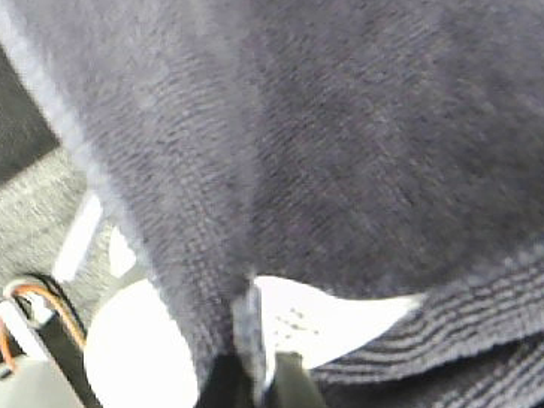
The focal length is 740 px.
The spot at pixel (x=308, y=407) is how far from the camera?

Looks like 9.7 cm.

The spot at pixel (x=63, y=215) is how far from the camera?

Looks like 78.2 cm.

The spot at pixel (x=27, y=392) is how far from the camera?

Looks like 81.5 cm.

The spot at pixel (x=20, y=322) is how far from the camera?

Looks like 79.3 cm.

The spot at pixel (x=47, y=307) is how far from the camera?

Looks like 80.3 cm.

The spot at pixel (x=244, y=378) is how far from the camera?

Looks like 10.6 cm.

